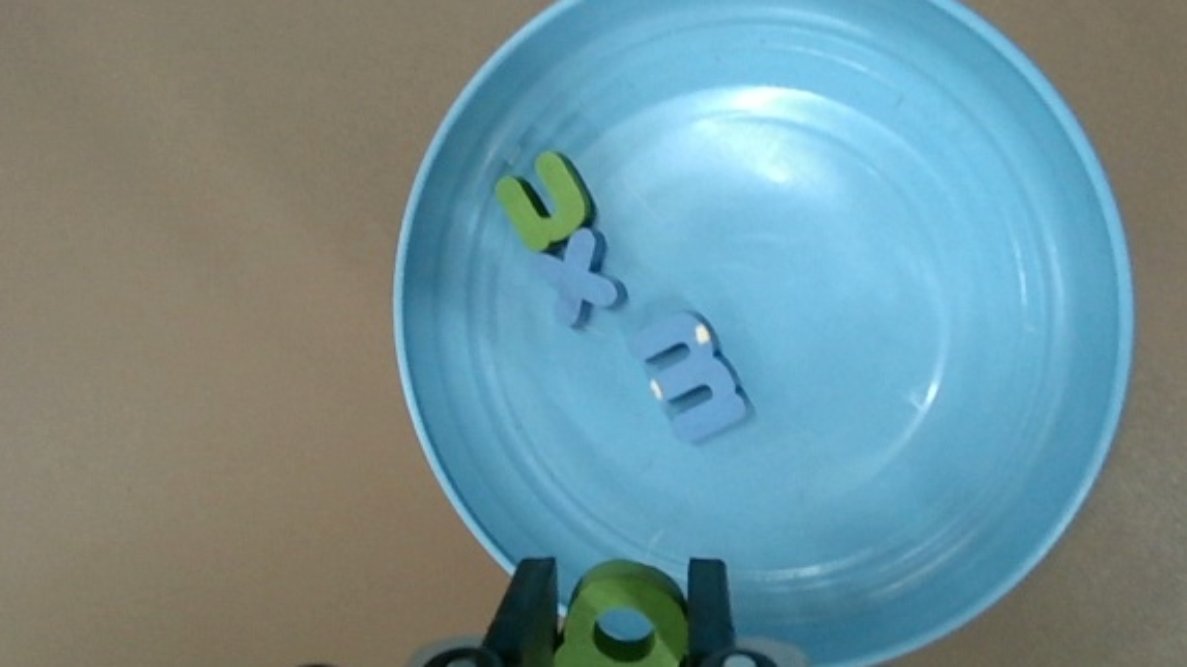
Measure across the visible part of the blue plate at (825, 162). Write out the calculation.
Real size ≈ 19.6 cm
Opposite edges: (413, 195), (1122, 395)
Size in pixels = √((1122 - 413)² + (395 - 195)²) = 737 px
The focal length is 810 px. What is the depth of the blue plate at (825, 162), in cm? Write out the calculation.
Distance = focal length × real size / size in pixels = 810 × 19.6 / 737 = 21.5 cm
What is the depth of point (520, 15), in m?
0.242
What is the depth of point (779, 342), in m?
0.236
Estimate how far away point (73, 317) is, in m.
0.295
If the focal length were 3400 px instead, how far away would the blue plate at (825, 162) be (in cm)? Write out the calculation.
Distance = focal length × real size / size in pixels = 3400 × 19.6 / 737 = 90.4 cm
